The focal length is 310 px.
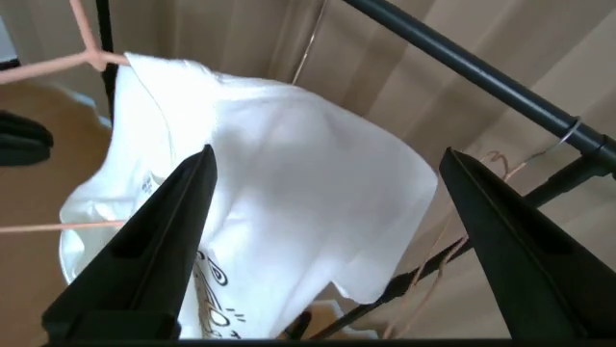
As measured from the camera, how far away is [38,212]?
111.1 centimetres

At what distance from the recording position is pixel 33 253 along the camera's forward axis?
1037 millimetres

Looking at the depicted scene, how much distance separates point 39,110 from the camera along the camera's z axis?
134.7 centimetres

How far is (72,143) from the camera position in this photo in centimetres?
131.5

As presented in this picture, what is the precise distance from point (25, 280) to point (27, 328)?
147mm

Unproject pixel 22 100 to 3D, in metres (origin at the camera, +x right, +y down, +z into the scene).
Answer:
(-1.223, -0.325, 1.343)

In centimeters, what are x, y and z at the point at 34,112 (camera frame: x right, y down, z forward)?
(-116.4, -27.2, 133.3)

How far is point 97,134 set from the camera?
1385mm

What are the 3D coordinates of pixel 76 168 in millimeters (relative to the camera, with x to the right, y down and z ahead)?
(-925, -29, 1258)

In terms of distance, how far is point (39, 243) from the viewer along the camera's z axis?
1.059m

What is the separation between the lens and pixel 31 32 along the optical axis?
3.749 feet

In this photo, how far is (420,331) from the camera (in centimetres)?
125.3

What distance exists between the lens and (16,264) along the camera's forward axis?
39.47 inches

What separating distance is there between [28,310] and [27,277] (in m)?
0.108
